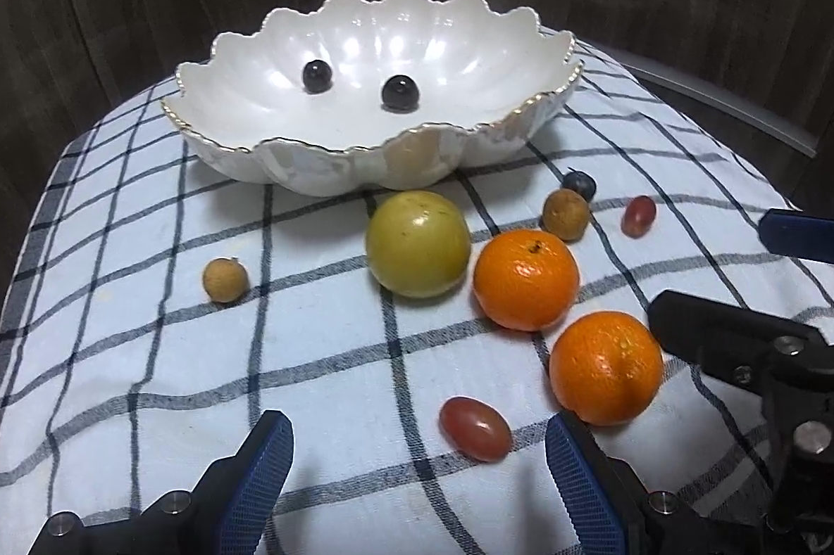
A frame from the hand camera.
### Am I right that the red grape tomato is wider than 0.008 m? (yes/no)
Yes

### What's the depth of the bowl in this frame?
0.177 m

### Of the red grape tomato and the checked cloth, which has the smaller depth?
The red grape tomato

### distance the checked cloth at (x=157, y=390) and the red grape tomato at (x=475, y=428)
0.143 m

